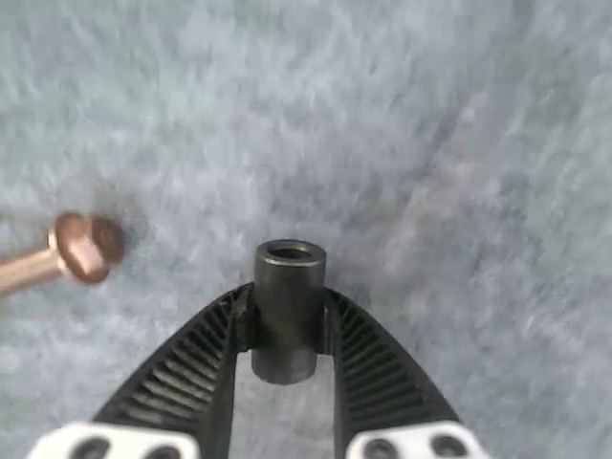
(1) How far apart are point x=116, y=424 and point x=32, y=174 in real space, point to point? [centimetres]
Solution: That's roughly 7.9 cm.
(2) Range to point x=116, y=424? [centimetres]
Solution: I'd say 7.6 cm.
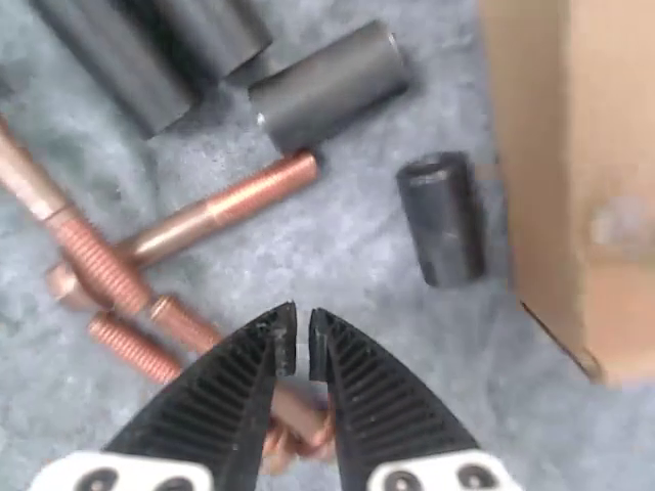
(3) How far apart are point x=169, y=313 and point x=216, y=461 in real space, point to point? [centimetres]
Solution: That's roughly 5.8 cm.
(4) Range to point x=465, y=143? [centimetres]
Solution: I'd say 12.8 cm.
